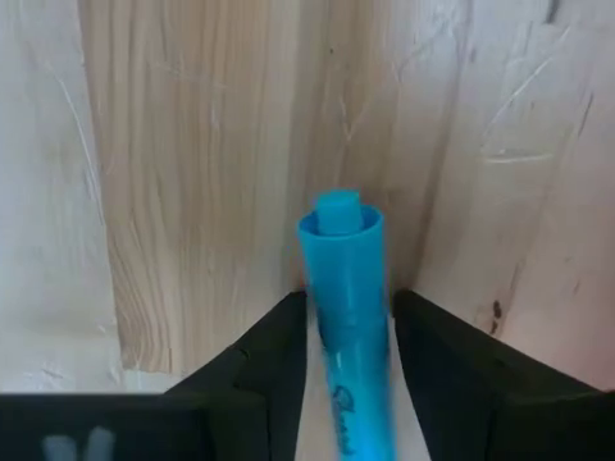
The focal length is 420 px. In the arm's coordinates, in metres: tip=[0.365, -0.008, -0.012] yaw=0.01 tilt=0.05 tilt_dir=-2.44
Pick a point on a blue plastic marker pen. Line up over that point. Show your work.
Blue plastic marker pen: pixel (342, 228)
Where the gripper would land: (351, 303)
Gap right in the picture ≈ -0.004 m
Gap up in the picture ≈ 0.026 m
Picture right, in the arm's axes = (cos(yaw), sin(yaw)) = (cos(0.01), sin(0.01)) = (1.000, 0.010)
Picture up, in the arm's axes = (-sin(yaw), cos(yaw)) = (-0.010, 1.000)
Move = gap right × picture right + gap up × picture up = -0.004 × (1.000, 0.010) + 0.026 × (-0.010, 1.000) = (-0.004, 0.026) m
New position = tip + move = (0.365, -0.008) + (-0.004, 0.026) = (0.361, 0.018) m
Length of the move = √((-0.004)² + 0.026²) = 0.026 m
Already lined up (within 0.02 m)? 0.026 ≥ 0.02, so no
